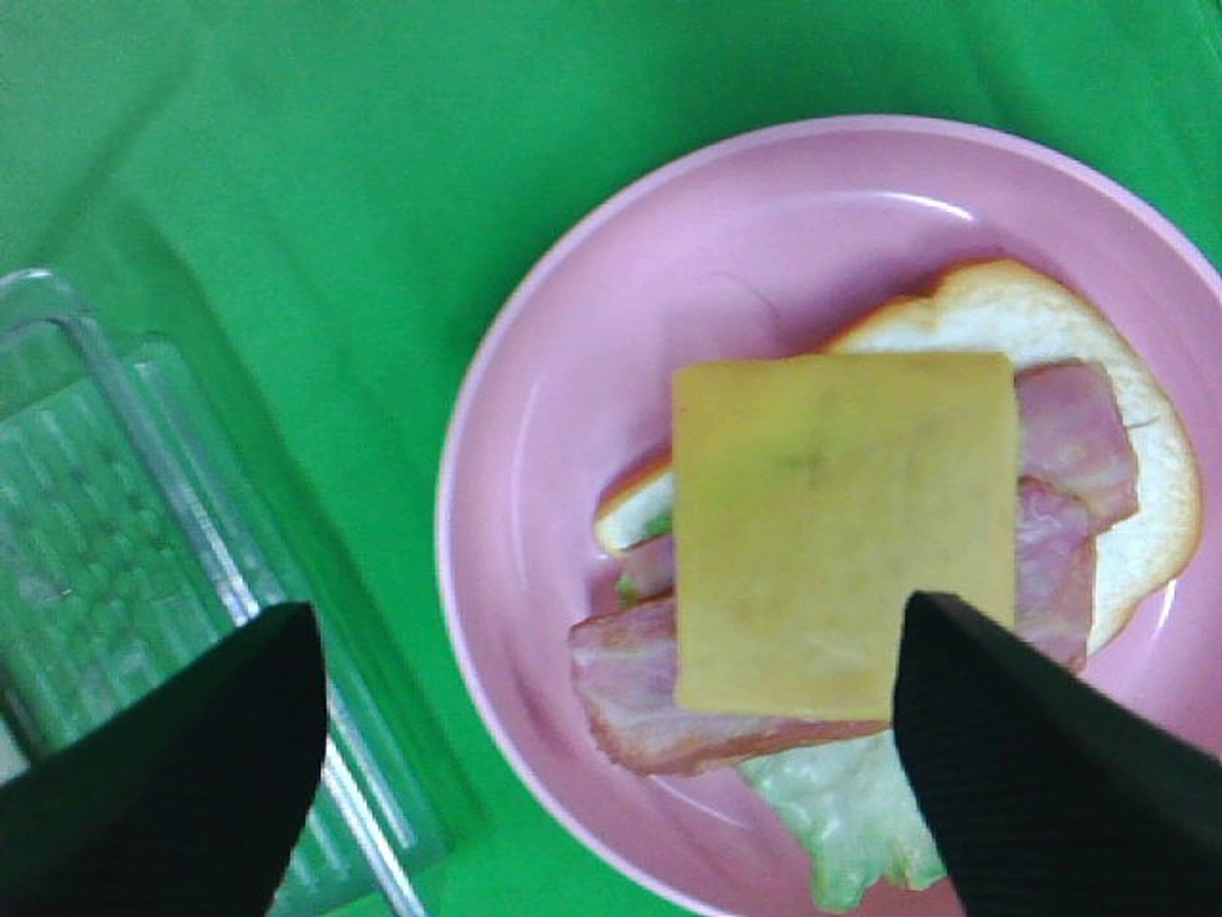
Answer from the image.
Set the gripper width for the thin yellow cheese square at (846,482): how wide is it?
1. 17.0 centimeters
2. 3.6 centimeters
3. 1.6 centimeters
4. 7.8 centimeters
4
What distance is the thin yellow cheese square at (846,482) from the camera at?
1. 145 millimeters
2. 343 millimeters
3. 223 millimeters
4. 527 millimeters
3
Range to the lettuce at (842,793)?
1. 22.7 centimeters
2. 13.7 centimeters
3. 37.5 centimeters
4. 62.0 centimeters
1
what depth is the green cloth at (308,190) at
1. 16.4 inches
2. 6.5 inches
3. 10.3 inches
3
